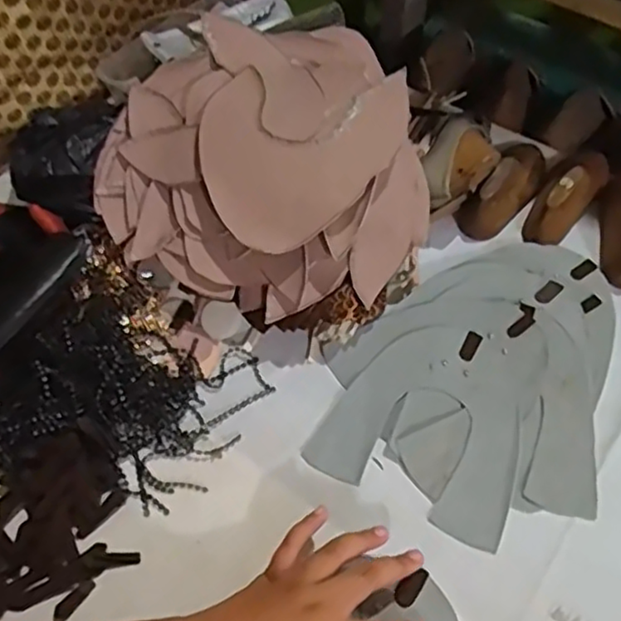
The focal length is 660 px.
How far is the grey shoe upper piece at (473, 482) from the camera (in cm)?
52.5
